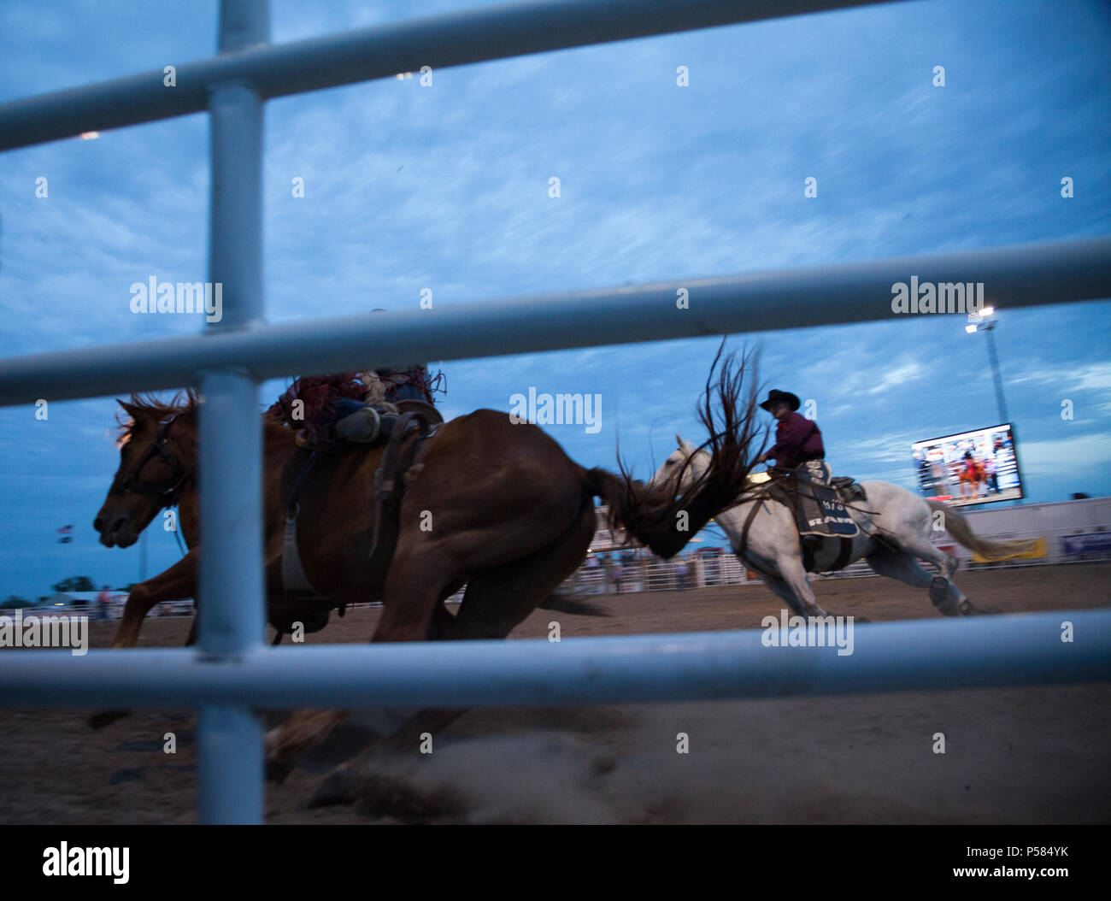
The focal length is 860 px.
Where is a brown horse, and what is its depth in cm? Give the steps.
Pixel: (440, 525)
Opposite edges: (102, 542), (743, 489)
Size in pixels = √((743 - 102)² + (542 - 489)²) = 643 px
Physical size ≈ 245.8 cm
Depth = focal length · physical size / size in pixels = 860 · 245.8 / 643 = 328.8 cm
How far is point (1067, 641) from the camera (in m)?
1.292
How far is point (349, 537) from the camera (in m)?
3.490
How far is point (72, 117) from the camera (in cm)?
157.5
